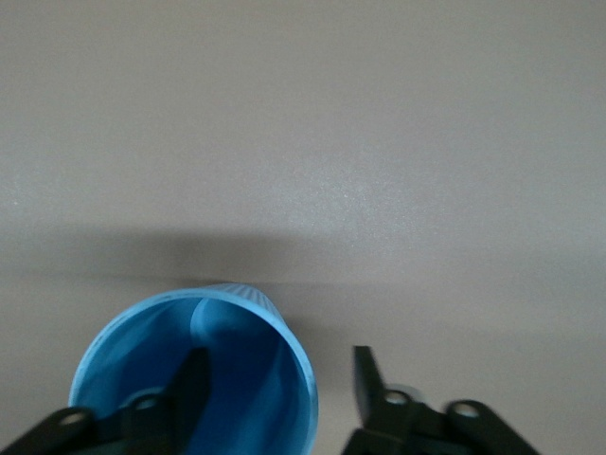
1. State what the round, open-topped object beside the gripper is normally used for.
Holding drinks
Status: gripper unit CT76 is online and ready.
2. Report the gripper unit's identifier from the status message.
The gripper unit's identifier is CT76.
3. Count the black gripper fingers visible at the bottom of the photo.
There are two black gripper fingers.
4. Is the cup at (257, 346) at less than 500 mm from the camera? Format: JSON
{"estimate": true}
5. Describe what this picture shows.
A blue plastic cup sits on a plain greyish surface, with one of a gripper's two black fingers reaching over its opening.
